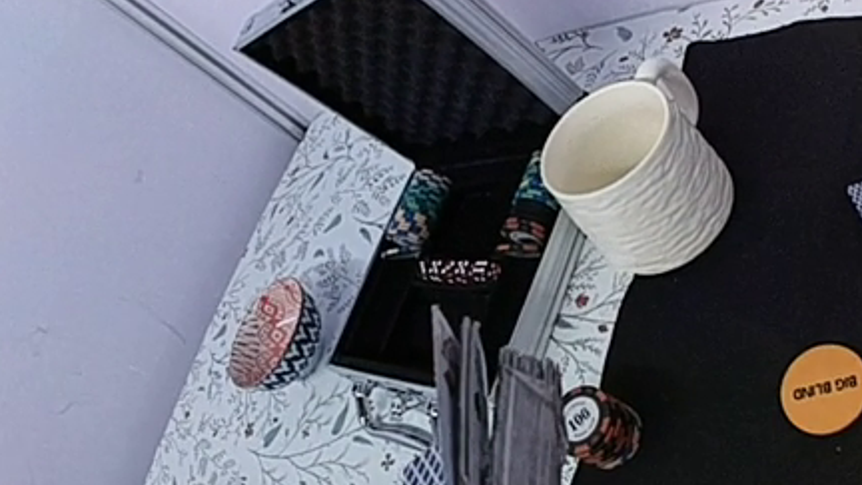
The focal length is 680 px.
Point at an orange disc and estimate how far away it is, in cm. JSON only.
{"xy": [827, 382], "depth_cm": 32.5}
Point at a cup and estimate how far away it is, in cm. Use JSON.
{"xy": [605, 138], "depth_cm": 41.9}
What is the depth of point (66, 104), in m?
0.74
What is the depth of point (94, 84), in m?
0.76
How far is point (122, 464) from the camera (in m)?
0.83
